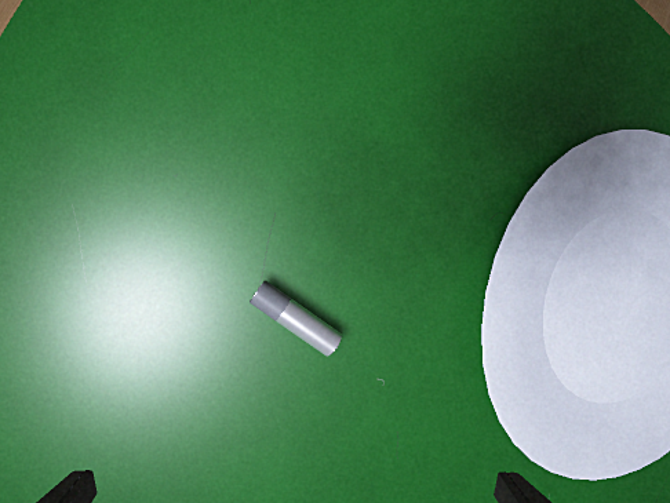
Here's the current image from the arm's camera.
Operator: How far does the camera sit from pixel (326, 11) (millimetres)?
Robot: Roughly 251 mm.
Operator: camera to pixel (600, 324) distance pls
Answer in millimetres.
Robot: Roughly 277 mm.
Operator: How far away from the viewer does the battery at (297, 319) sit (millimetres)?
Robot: Roughly 251 mm.
